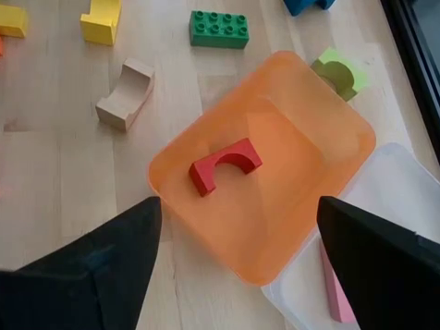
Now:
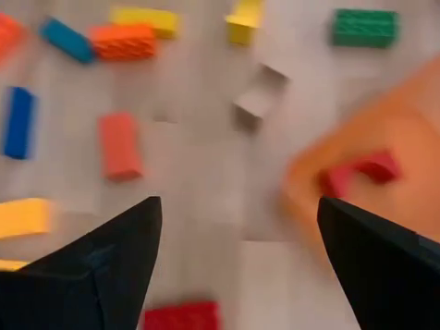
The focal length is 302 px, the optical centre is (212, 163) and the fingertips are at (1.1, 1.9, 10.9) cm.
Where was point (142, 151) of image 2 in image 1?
out of view
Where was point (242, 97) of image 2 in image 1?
[106, 100]
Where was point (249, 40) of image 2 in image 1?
[111, 40]
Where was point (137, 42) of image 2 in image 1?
out of view
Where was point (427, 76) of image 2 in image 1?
[271, 73]
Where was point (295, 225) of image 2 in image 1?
[170, 224]
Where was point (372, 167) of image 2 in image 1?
[236, 159]
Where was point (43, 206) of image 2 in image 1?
out of view
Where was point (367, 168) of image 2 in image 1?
[232, 160]
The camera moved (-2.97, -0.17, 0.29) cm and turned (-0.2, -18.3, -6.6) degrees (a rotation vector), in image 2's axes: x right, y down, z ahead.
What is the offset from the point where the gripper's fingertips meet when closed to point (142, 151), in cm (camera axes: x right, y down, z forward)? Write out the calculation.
Match in image 1: out of view, so can't triangulate
Depth by eye: about 30.5 cm
Right of the camera = (x - centre x) * depth / focal length = (142 - 212) * 30.5 / 302 = -7.1 cm
Down from the camera = (y - centre y) * depth / focal length = (151 - 163) * 30.5 / 302 = -1.2 cm
Offset = (right, down, depth) - fingertips = (-7.1, -1.2, 30.5) - (1.1, 1.9, 10.9) = (-8.2, -3.1, 19.6) cm
If I closed now, would that point be between the fingertips? no
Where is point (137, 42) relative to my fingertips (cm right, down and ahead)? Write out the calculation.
Match in image 1: out of view, so can't triangulate
Depth by eye: about 31.3 cm
Right of the camera = (x - centre x) * depth / focal length = (137 - 212) * 31.3 / 302 = -7.8 cm
Down from the camera = (y - centre y) * depth / focal length = (42 - 163) * 31.3 / 302 = -12.5 cm
Offset = (right, down, depth) - fingertips = (-7.8, -12.5, 31.3) - (1.1, 1.9, 10.9) = (-8.9, -14.4, 20.4) cm
If I closed now, would that point be between the fingertips? no
